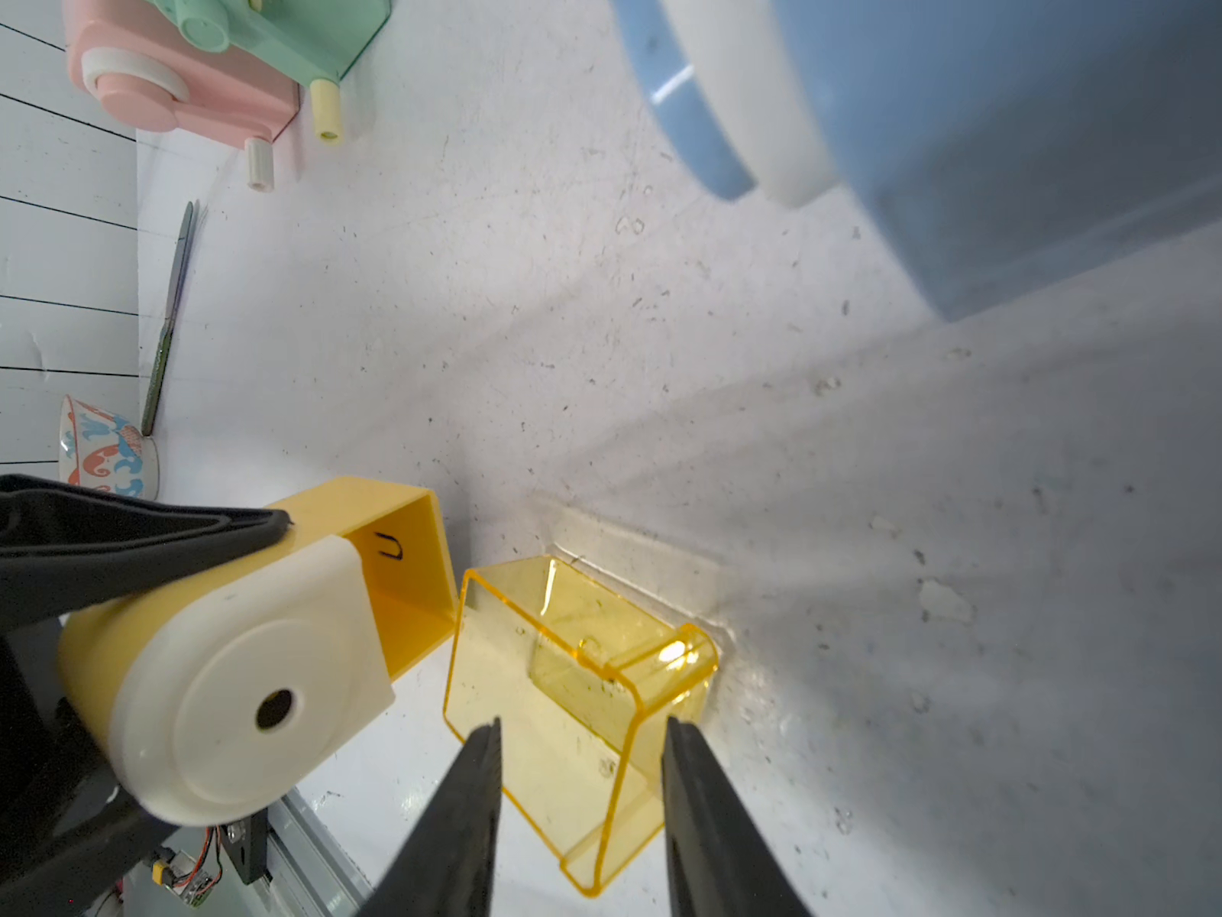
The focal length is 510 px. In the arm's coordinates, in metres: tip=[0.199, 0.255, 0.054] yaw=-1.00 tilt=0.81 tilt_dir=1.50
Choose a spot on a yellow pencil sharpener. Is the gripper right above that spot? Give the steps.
Yellow pencil sharpener: at (577, 714)
Where the gripper would land: (618, 730)
Error right in the image ≈ -0.037 m
Error up in the image ≈ -0.020 m (measured in the arm's xy plane; from this camera angle, the point appears above the landing spot)
Image right, in the arm's axes = (cos(yaw), sin(yaw)) = (cos(-1.00), sin(-1.00)) = (0.540, -0.841)
Image up, in the arm's axes = (-sin(yaw), cos(yaw)) = (0.841, 0.540)
Move = error right × image right + error up × image up = -0.037 × (0.540, -0.841) + (-0.020) × (0.841, 0.540) = (-0.037, 0.020) m
Target = tip + move = (0.199, 0.255) + (-0.037, 0.020) = (0.162, 0.275) m
Length of the move = √((-0.037)² + 0.020²) = 0.042 m
Lined up (within 0.02 m)? 0.042 ≥ 0.02, so no
